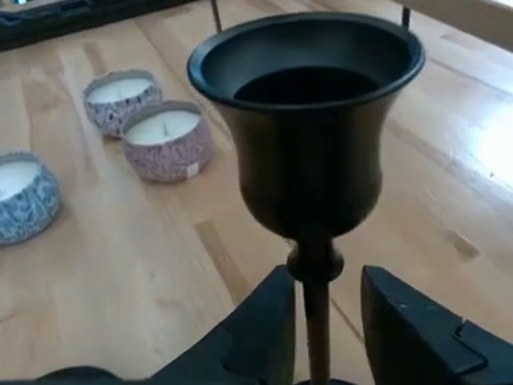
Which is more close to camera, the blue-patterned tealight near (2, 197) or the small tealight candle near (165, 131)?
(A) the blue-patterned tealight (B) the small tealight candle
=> A
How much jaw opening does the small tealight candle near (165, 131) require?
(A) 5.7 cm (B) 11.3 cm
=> A
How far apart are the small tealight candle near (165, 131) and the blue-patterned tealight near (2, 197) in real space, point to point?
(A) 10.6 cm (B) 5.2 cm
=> A
